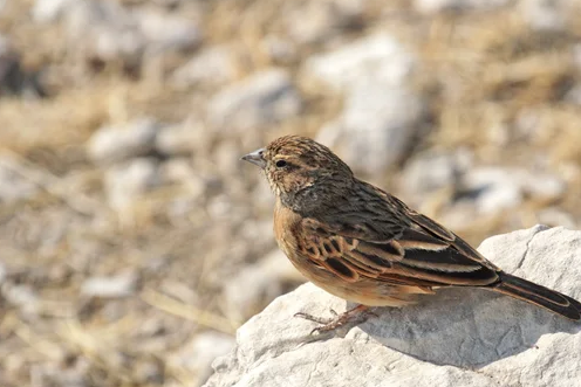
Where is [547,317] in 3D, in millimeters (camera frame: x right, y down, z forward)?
(1184, 572, 5018)

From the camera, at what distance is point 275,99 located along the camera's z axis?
1046 centimetres

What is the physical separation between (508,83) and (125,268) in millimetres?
4096

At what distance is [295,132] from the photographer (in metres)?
9.99

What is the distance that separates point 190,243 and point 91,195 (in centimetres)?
125

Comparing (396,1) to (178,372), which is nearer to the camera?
(178,372)

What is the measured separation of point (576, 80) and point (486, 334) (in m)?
5.89

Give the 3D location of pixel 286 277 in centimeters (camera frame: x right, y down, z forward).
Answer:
(-3, 64, 829)

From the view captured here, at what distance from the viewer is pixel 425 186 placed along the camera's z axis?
30.2 ft

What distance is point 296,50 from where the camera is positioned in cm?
1142

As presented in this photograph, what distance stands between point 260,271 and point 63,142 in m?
3.02

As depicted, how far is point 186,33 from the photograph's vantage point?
1182 cm

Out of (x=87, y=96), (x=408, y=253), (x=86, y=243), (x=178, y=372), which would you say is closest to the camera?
(x=408, y=253)

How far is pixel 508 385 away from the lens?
4.82m

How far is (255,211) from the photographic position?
9.37 meters

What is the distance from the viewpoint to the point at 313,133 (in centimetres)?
997

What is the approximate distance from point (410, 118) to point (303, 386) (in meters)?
5.20

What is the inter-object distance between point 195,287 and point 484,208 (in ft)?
7.98

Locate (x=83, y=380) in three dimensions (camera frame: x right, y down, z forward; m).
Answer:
(-1.47, 1.33, 7.79)

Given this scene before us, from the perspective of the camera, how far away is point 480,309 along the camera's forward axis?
5.14 metres

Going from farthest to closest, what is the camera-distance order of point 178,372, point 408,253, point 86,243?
point 86,243 → point 178,372 → point 408,253

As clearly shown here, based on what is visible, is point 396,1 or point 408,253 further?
point 396,1

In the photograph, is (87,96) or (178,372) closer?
(178,372)
